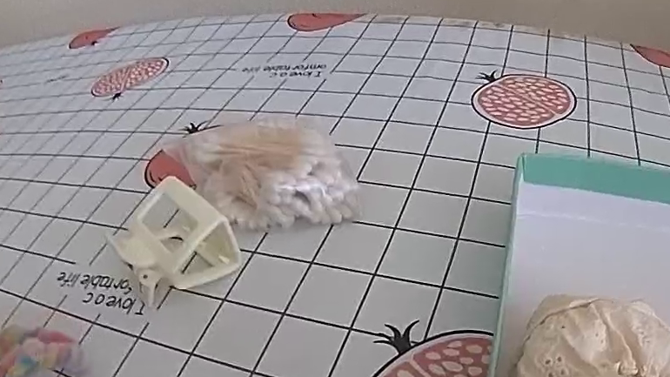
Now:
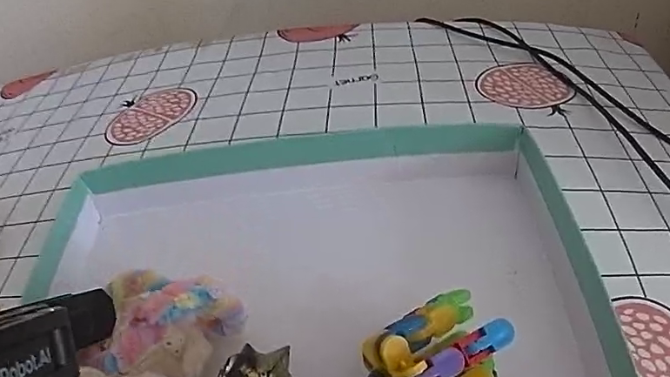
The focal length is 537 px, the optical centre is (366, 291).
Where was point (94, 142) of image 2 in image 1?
[460, 111]
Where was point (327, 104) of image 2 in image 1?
out of view
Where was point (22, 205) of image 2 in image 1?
[378, 161]
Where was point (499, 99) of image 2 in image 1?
out of view
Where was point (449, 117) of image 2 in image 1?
out of view
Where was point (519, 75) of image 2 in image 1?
out of view
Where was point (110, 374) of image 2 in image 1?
out of view
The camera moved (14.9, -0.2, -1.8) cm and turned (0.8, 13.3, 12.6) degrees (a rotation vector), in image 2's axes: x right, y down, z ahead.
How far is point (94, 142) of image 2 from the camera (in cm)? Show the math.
In image 1: (460, 111)
Lens distortion: too large to triangulate
Depth by eye ~ 32.5 cm
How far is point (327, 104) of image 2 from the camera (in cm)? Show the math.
In image 1: out of view, so can't triangulate
Depth by eye ~ 32.3 cm
